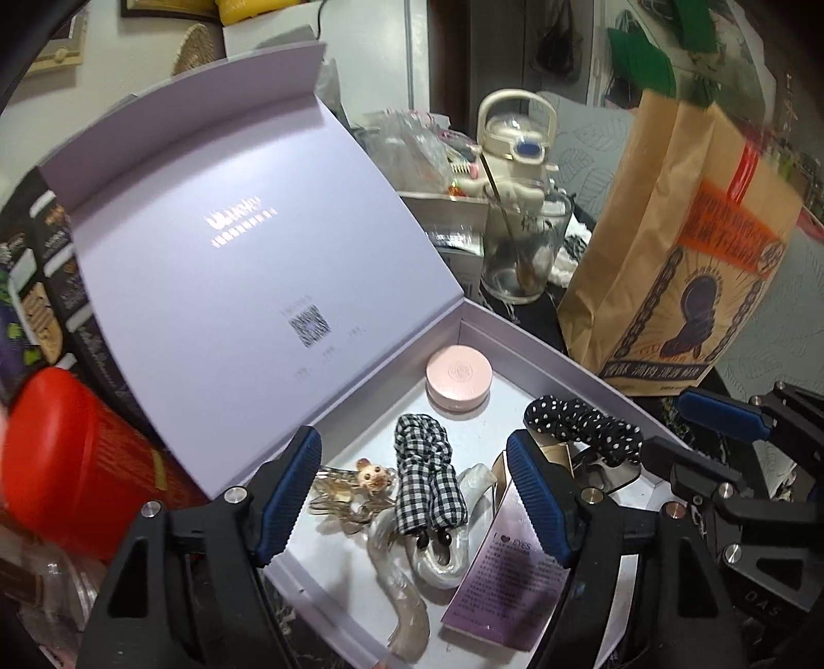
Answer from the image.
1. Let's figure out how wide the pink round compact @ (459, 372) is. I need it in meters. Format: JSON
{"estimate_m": 0.048}
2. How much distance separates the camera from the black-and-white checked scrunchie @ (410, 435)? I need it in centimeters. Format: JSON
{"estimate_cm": 18.6}
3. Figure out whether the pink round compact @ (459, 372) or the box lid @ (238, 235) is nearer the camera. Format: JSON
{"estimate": "box lid"}
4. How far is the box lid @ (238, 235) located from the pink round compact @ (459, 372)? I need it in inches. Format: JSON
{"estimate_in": 7.0}
